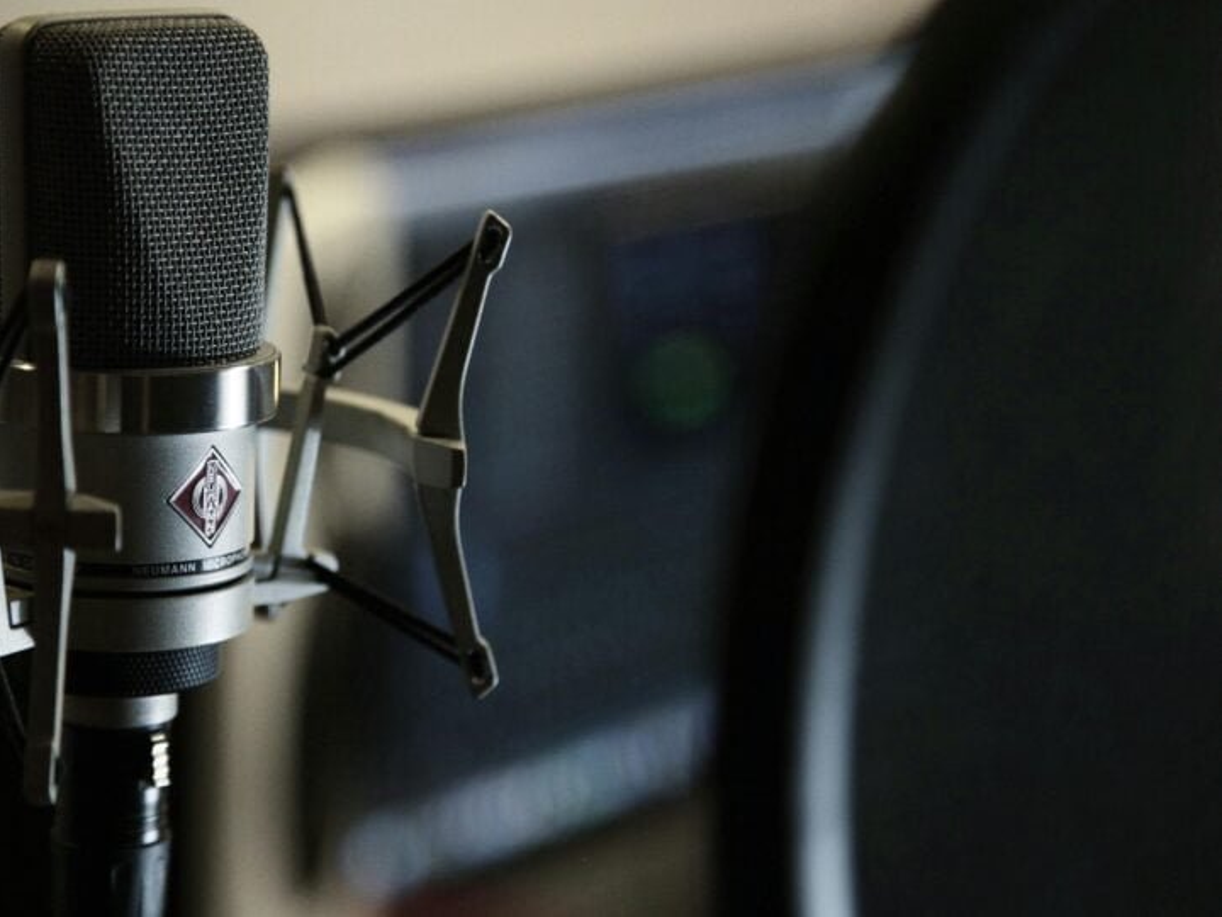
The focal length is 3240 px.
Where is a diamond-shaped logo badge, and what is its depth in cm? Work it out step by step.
Pixel: (207, 496)
Opposite edges: (199, 535), (218, 450)
Size in the image = sqrt((218 - 199)**2 + (535 - 450)**2) = 87 px
Physical size ~ 1.4 cm
Depth = focal length * physical size / size in the image = 3240 * 1.4 / 87 = 52.1 cm
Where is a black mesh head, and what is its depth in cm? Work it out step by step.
Pixel: (129, 180)
Opposite edges: (92, 17), (170, 364)
Size in the image = sqrt((170 - 92)**2 + (364 - 17)**2) = 356 px
Physical size ~ 5.8 cm
Depth = focal length * physical size / size in the image = 3240 * 5.8 / 356 = 52.8 cm
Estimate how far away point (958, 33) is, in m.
0.509
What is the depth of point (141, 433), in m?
0.530
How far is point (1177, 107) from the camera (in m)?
0.524
